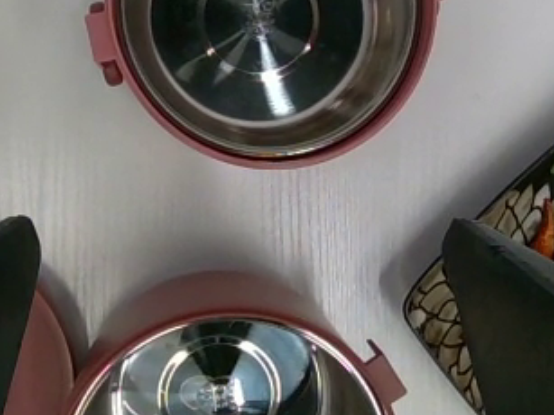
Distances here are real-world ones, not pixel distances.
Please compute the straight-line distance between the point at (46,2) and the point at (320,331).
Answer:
20.9 cm
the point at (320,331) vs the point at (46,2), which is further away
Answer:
the point at (46,2)
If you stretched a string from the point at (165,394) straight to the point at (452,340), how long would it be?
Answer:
15.1 cm
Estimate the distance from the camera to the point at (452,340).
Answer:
37.2 cm
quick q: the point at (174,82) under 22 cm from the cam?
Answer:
no
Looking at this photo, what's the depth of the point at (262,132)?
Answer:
34.7 cm
